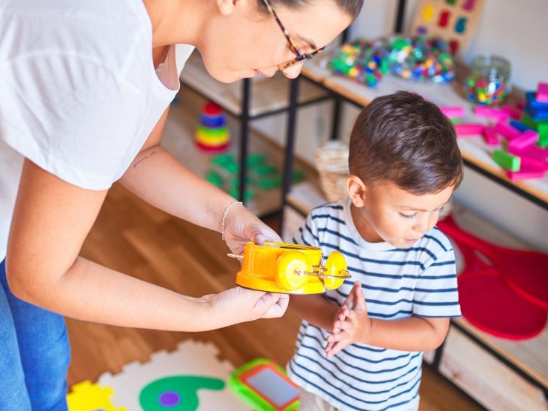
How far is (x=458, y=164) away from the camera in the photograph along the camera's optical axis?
45.3 inches

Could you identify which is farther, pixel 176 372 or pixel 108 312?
pixel 176 372

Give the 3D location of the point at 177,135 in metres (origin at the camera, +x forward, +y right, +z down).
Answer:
(2.99, -0.42, -0.30)

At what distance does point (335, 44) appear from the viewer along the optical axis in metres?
2.41

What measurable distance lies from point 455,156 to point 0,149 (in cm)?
69

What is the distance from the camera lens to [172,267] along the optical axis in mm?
2267

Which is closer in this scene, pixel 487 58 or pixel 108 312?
pixel 108 312

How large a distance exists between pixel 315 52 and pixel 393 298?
543 millimetres

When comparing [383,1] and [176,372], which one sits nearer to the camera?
[176,372]

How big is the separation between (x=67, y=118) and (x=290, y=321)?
4.84ft

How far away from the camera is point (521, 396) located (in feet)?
5.44

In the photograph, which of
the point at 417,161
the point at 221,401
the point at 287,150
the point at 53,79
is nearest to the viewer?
the point at 53,79

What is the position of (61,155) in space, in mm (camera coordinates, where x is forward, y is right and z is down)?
(703, -217, -51)

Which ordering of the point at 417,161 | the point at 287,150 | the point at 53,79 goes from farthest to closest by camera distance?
the point at 287,150, the point at 417,161, the point at 53,79

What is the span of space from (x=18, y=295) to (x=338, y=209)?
0.64m

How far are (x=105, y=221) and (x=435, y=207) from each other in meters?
1.62

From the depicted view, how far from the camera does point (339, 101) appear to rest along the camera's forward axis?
250 centimetres

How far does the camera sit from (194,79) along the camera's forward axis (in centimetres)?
255

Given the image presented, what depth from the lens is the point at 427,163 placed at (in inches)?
43.5

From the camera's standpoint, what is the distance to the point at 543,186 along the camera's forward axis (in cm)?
149

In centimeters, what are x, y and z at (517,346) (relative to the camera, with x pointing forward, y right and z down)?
(164, 57, 33)

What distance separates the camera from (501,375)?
169 cm

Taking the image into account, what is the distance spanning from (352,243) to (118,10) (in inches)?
25.8
